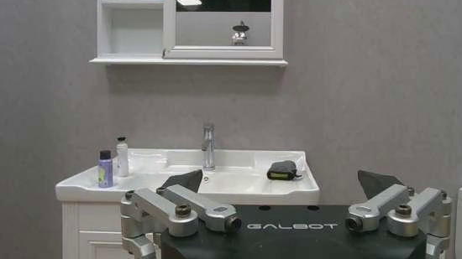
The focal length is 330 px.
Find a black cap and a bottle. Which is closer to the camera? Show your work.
Black cap: pixel (105, 153), depth: about 104.6 cm
Bottle: pixel (122, 148), depth: about 120.9 cm
Depths: 104.6 < 120.9
Closer: black cap
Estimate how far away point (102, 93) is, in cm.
142.5
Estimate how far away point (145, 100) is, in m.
1.422
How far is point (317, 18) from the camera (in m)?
1.388
